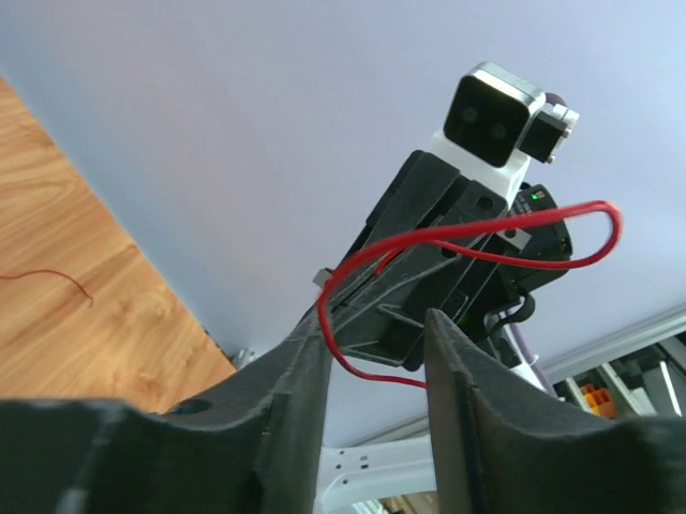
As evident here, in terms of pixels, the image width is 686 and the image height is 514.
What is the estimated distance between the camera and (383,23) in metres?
0.623

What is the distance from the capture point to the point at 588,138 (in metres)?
0.663

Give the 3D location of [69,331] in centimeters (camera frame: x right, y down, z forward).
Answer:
(-29.7, 8.2, 52.7)

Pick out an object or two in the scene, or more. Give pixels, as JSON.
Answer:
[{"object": "red wire", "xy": [562, 230]}]

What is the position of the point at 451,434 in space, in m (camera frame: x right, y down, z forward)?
(0.022, 0.035, 0.089)

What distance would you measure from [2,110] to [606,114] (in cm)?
79.5

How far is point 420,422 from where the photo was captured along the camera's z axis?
880 millimetres

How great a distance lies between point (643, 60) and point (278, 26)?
51.0 centimetres

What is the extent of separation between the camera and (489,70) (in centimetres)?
24.2

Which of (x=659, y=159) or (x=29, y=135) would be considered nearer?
(x=29, y=135)

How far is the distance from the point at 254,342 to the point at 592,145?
2.121 feet

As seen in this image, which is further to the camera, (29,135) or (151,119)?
(151,119)

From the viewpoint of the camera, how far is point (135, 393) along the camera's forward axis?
569mm

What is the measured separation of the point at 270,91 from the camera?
667 mm

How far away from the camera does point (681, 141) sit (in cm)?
65.4

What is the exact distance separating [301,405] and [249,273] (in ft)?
2.328

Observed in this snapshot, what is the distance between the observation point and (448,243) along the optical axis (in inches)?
8.43

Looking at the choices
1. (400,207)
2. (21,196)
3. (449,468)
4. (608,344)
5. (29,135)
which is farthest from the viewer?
(608,344)
